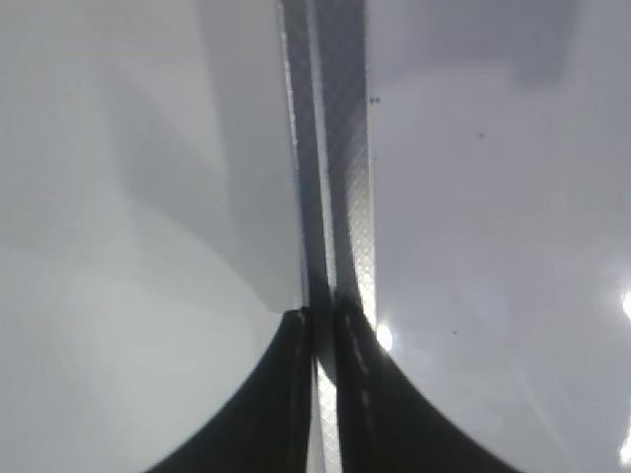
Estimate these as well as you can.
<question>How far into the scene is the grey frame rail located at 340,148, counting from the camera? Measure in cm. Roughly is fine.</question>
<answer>Approximately 10 cm.</answer>
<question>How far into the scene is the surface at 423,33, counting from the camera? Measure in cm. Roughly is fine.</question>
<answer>Approximately 10 cm.</answer>
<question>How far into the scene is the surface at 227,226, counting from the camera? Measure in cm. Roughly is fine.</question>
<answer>Approximately 11 cm.</answer>
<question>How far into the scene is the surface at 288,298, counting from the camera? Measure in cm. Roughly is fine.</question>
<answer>Approximately 12 cm.</answer>
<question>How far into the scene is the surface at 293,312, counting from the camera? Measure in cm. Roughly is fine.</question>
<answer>Approximately 12 cm.</answer>
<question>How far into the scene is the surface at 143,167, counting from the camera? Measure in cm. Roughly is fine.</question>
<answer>Approximately 10 cm.</answer>
